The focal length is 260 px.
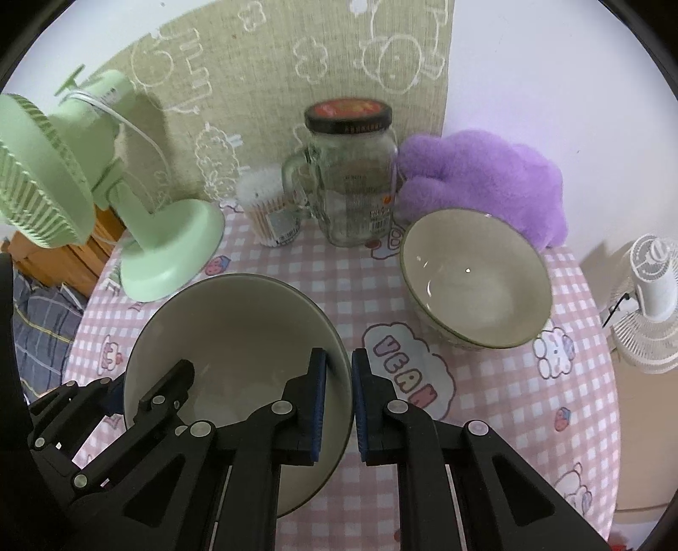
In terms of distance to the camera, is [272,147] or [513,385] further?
[272,147]

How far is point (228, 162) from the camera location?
0.30 metres

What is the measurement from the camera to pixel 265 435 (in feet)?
0.21

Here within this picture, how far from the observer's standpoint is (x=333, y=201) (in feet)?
0.74

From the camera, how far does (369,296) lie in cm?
24.1

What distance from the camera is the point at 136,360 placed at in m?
0.11

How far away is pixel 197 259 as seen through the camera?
27.3 centimetres

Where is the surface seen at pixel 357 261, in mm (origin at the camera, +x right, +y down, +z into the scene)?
(21, -29, 264)

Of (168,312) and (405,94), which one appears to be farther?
(405,94)

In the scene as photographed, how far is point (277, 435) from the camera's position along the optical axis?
0.229 ft

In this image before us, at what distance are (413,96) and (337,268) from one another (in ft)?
0.70

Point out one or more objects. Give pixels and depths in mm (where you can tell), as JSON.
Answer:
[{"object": "white fan", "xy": [653, 288]}, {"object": "pale green-grey bowl", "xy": [237, 331], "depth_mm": 152}, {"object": "pink checked tablecloth", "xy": [487, 407], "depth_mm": 174}, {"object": "lidded glass jar", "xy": [352, 178]}, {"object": "purple plush", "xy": [487, 178], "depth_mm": 210}]

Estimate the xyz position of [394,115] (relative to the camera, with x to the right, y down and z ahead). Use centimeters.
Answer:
(6.5, -19.8, 24.3)

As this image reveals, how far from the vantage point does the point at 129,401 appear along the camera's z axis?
0.323ft

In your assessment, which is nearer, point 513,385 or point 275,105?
point 513,385

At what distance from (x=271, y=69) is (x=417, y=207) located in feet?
0.72

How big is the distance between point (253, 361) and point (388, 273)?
0.15 m

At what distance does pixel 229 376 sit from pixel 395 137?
29.7 centimetres
